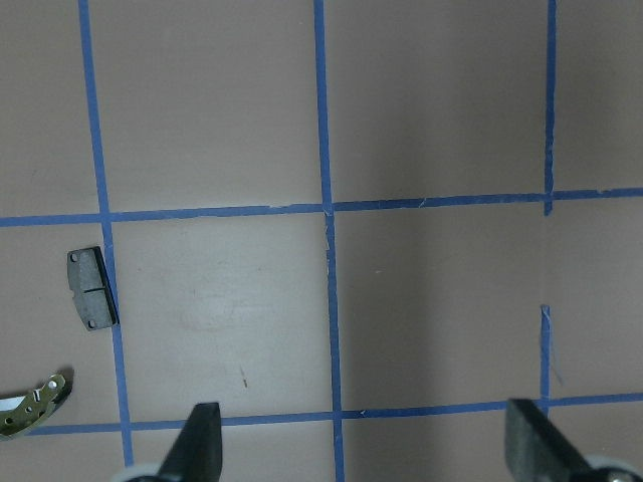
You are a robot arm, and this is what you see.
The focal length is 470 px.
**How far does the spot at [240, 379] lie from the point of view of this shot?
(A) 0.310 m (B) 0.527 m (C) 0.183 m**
B

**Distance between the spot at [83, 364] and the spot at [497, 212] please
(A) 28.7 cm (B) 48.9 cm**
B

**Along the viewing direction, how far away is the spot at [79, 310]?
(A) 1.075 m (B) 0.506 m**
B

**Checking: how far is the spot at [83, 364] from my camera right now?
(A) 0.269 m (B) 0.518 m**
B

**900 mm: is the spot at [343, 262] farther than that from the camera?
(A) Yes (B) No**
B

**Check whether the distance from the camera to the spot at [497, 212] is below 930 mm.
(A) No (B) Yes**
B

